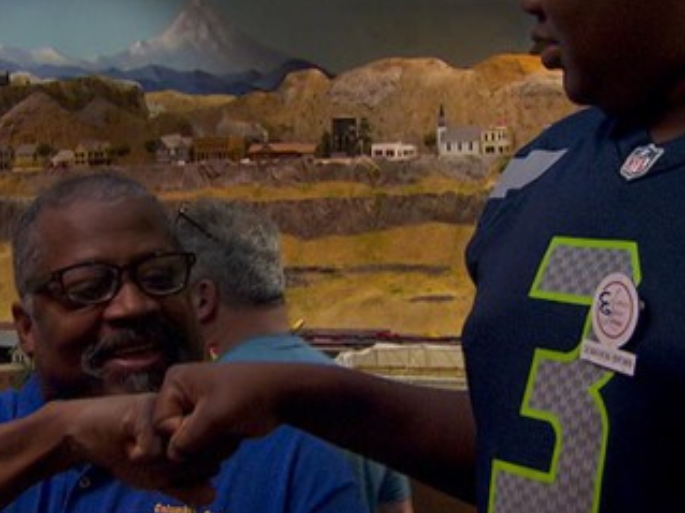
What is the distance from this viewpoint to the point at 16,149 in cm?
750

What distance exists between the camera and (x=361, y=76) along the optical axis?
26.9 feet

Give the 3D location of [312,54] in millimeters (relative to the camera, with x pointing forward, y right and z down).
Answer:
(8413, -143, -952)

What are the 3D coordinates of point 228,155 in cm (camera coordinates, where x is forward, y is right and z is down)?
(749, -48, -42)

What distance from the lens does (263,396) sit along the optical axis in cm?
189

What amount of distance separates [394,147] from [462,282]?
897mm

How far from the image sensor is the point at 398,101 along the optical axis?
793 cm

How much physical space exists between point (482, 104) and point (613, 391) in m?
6.07

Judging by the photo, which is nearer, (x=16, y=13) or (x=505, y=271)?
(x=505, y=271)

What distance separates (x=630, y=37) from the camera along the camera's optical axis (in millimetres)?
1592

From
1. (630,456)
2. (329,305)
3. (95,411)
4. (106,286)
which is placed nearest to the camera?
(630,456)

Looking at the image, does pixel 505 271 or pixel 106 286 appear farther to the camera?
pixel 106 286

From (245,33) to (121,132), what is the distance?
0.93 m

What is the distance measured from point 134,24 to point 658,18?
669 centimetres

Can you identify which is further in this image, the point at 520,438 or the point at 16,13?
the point at 16,13

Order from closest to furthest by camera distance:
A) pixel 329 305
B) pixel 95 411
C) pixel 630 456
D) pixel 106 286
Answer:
pixel 630 456 < pixel 95 411 < pixel 106 286 < pixel 329 305

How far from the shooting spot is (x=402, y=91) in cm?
802

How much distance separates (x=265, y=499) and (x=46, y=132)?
16.6 feet

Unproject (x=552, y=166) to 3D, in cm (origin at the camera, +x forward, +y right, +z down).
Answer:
(177, 21, -9)

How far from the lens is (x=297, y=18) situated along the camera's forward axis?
8.39 meters

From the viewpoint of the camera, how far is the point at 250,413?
74.9 inches

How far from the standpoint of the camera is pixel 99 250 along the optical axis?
277cm

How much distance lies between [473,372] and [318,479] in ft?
3.61
